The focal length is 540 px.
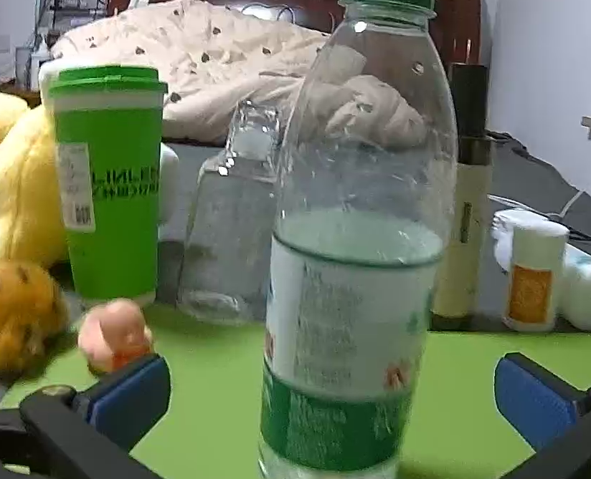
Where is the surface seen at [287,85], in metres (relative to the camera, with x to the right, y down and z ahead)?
(-0.020, -0.333, 1.123)

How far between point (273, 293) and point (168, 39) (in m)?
1.25

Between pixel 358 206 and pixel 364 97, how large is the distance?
0.04 m

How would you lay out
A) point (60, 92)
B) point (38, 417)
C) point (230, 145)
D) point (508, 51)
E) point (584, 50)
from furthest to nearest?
point (508, 51) → point (584, 50) → point (230, 145) → point (60, 92) → point (38, 417)

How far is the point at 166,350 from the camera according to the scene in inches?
13.46

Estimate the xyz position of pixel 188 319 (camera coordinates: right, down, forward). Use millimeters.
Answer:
(-79, 59, 387)

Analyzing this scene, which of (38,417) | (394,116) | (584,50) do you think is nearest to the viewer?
(38,417)

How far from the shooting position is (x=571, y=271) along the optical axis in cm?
40.5

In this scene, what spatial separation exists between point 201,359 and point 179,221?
0.29m

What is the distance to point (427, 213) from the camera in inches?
6.83

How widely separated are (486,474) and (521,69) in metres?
1.62

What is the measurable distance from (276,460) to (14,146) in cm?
33.8

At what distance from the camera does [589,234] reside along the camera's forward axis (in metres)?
0.69

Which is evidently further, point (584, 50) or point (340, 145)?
point (584, 50)

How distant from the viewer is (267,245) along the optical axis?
1.303 ft

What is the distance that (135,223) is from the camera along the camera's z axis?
0.37 metres

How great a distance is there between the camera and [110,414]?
10.4cm

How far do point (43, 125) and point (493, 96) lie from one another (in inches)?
74.57

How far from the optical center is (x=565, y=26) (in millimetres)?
1186

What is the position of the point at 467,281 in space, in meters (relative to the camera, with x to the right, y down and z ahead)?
(0.130, 0.033, 0.390)

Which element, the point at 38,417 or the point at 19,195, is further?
the point at 19,195

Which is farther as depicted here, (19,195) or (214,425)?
(19,195)

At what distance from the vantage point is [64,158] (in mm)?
344
